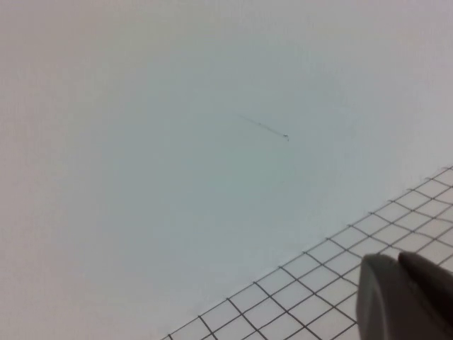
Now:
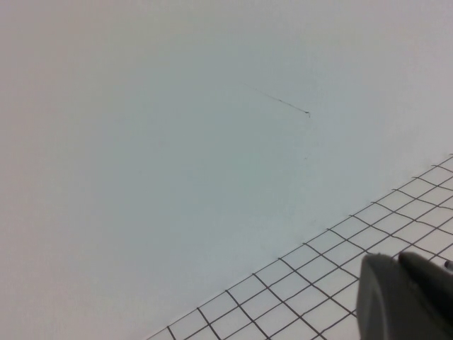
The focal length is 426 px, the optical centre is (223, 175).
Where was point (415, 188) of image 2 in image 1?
[412, 200]
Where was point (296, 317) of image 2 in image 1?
[301, 326]
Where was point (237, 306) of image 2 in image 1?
[240, 314]
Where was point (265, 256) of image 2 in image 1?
[267, 265]
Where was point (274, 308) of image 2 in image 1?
[278, 317]
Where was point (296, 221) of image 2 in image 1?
[297, 231]
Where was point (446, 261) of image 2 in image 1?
hidden
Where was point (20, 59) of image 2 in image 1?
out of view
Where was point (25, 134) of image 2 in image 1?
out of view
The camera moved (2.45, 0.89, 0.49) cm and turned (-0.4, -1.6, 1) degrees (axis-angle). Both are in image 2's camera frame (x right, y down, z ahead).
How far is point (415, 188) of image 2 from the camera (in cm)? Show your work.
In image 1: (412, 200)
Lens distortion: small
Corrected for the turn = (412, 200) rotated by (0.4, 1.6, -1) degrees = (427, 194)
Disparity in x = 427 - 415 = 12 px
Pixels from centre = 427 - 223 = 204 px
Depth = (focal length · move right - pixels from centre · move ahead) / disparity = (426 · 2.45 - 204 · 0.49) / 12 = (1043.7 - 99.96) / 12 = 943.74 / 12 = 78.6 cm
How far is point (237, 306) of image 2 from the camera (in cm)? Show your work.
In image 1: (240, 314)
Lens distortion: small
Corrected for the turn = (240, 314) rotated by (0.4, 1.6, -1) degrees = (254, 311)
Disparity in x = 254 - 237 = 17 px
Pixels from centre = 254 - 223 = 31 px
Depth = (focal length · move right - pixels from centre · move ahead) / disparity = (426 · 2.45 - 31 · 0.49) / 17 = (1043.7 - 15.19) / 17 = 1028.51 / 17 = 60.5 cm
